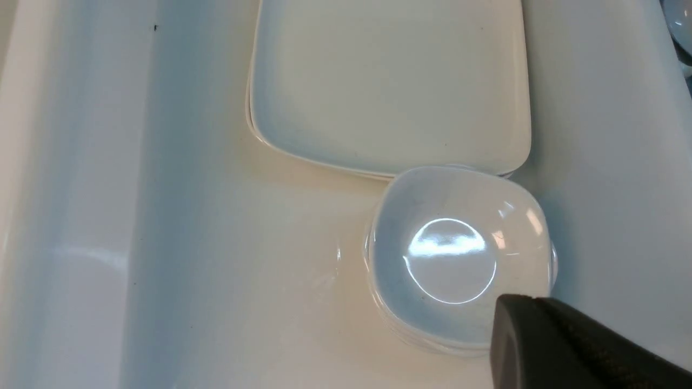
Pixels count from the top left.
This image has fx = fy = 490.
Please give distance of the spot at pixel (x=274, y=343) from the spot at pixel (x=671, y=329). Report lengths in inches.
About 10.2 in.
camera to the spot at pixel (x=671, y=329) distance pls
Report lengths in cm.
About 29.9 cm.
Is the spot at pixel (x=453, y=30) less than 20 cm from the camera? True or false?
False.
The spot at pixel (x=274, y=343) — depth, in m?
About 0.360 m.
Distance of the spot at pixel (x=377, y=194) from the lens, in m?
About 0.409 m.
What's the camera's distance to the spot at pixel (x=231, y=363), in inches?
About 13.9 in.
